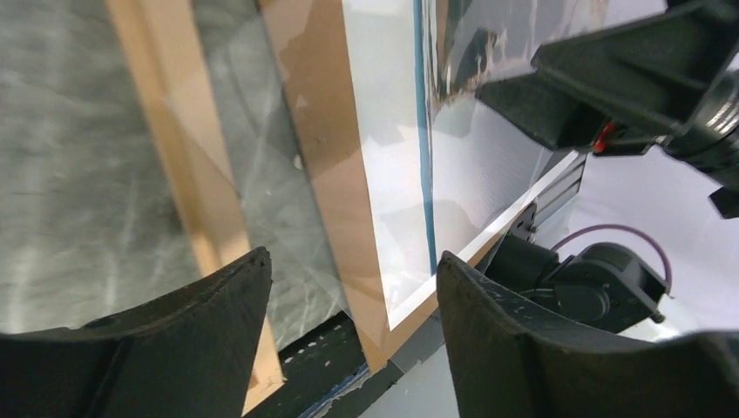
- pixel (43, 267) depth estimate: 0.14 metres
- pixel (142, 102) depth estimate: 0.14 metres
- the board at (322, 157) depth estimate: 0.20 metres
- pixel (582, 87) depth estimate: 0.19 metres
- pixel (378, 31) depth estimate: 0.20 metres
